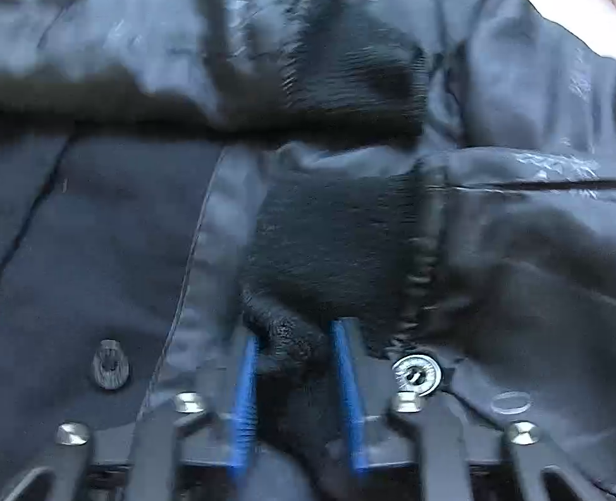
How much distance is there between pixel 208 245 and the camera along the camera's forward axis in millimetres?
116

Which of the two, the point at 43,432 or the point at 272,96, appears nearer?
the point at 43,432

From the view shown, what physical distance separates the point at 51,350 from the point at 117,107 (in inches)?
3.84

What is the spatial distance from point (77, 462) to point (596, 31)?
50.0cm

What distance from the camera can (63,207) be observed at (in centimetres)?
11.6

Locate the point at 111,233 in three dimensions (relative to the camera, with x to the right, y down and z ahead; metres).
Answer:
(-0.063, -0.005, 0.114)

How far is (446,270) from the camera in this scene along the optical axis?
0.10m

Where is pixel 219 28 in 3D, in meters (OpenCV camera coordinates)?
(-0.037, -0.092, 0.141)

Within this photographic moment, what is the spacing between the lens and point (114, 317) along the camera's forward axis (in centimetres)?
10.3

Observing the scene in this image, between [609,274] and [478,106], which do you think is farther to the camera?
[478,106]

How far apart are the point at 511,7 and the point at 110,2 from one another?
22.4 centimetres

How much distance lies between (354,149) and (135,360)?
0.341ft

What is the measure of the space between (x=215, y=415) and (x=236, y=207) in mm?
70

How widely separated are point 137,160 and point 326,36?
3.74 inches

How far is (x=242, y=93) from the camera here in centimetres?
14.0

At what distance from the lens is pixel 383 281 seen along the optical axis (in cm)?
10.4

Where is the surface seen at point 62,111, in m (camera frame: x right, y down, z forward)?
(-0.106, -0.060, 0.137)

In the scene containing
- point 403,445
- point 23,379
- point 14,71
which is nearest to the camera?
point 403,445

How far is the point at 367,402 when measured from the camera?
3.03 inches

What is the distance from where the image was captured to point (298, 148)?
0.14 meters

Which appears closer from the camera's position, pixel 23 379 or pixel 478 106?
pixel 23 379

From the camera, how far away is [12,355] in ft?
0.30

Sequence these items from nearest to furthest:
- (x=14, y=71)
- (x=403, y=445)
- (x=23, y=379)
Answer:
1. (x=403, y=445)
2. (x=23, y=379)
3. (x=14, y=71)
